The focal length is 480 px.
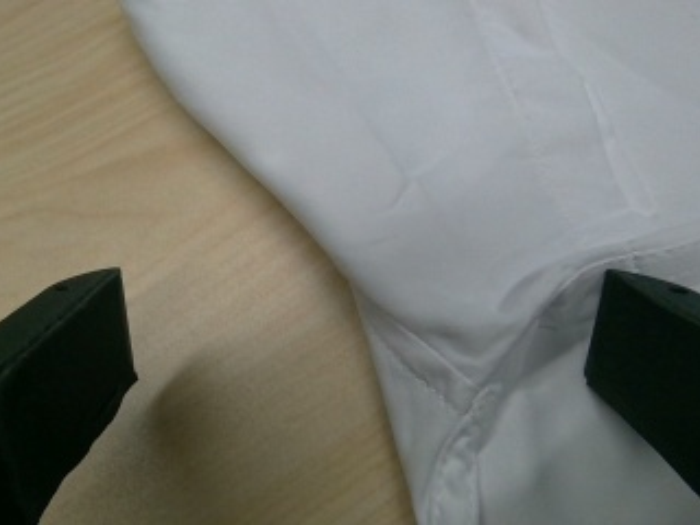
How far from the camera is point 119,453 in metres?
0.10

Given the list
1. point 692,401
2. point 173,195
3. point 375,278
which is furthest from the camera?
point 173,195

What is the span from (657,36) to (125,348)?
146 mm

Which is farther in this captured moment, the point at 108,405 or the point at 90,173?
the point at 90,173

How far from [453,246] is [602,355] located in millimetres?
32

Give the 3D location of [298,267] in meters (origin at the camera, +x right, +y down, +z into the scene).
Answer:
(-0.012, 0.001, 0.113)

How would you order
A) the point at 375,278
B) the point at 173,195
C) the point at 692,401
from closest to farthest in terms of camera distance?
1. the point at 692,401
2. the point at 375,278
3. the point at 173,195

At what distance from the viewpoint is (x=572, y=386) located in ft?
0.29

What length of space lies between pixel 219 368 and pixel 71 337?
3.9cm

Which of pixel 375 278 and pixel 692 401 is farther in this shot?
pixel 375 278

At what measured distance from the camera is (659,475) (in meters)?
0.08

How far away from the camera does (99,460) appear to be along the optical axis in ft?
0.31

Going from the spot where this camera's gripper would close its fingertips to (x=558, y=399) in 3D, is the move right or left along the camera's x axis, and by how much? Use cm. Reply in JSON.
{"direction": "right", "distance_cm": 3.6}

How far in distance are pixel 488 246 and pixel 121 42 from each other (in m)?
0.13

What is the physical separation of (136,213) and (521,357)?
0.10 meters

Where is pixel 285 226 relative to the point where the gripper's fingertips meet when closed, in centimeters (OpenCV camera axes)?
(-1.7, -1.6, 0.2)

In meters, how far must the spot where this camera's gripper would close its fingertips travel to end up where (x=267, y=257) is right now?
0.02

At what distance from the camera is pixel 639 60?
12.3 cm

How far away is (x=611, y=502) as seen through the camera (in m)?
0.08

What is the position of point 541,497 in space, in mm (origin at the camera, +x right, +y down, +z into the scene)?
(32, 39, 81)

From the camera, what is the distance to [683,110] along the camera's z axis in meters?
0.11

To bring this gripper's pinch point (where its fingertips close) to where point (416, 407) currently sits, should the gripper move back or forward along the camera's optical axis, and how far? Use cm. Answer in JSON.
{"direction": "back", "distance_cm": 2.9}

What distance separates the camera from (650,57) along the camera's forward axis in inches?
4.83

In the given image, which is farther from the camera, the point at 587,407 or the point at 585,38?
the point at 585,38

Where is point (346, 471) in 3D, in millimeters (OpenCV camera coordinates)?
(-1, 41, 94)

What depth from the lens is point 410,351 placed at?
0.291ft

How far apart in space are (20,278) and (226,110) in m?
0.07
